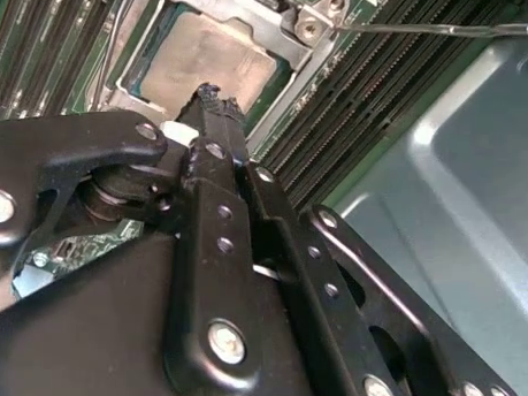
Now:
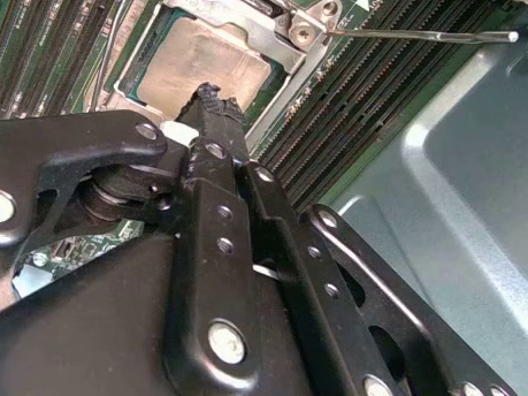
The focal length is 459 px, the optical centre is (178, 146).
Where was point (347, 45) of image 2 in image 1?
[355, 41]
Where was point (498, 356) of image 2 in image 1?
[513, 359]
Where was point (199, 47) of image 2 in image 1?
[203, 43]
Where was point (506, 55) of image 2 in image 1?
[517, 51]
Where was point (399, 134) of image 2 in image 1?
[407, 131]
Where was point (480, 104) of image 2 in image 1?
[490, 101]
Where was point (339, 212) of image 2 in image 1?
[344, 212]
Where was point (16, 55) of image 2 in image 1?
[17, 51]
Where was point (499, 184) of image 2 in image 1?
[511, 183]
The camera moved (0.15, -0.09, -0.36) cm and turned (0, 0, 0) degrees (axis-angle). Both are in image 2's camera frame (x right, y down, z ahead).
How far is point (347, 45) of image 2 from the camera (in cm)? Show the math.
In image 1: (355, 41)
Lens distortion: small
Corrected for the turn = (355, 41) rotated by (0, 0, 0) degrees = (355, 41)
Disparity in x = 355 - 347 = 8 px, too small to triangulate
Estimated depth ~ 17.9 cm
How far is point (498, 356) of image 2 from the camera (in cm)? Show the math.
In image 1: (513, 359)
Lens distortion: too large to triangulate
Estimated depth ~ 13.0 cm
